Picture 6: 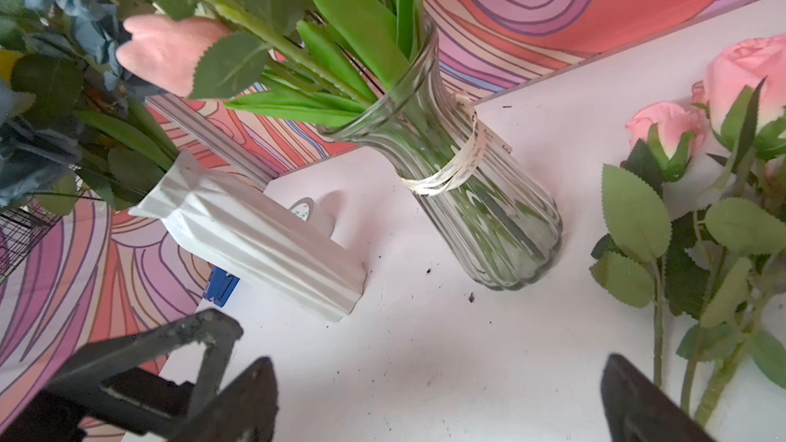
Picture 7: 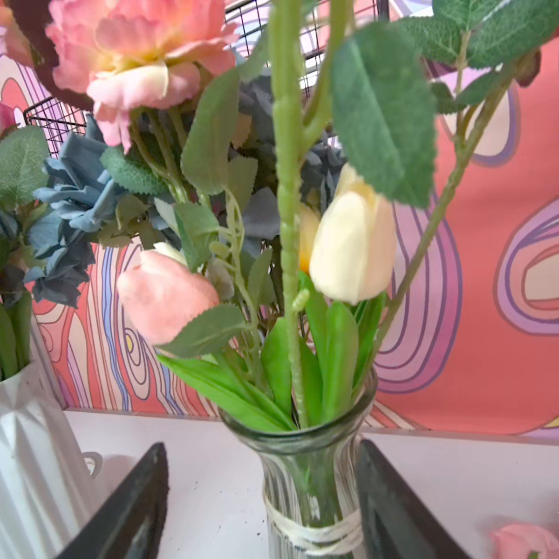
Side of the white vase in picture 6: left.
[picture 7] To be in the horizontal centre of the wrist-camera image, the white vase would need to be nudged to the right.
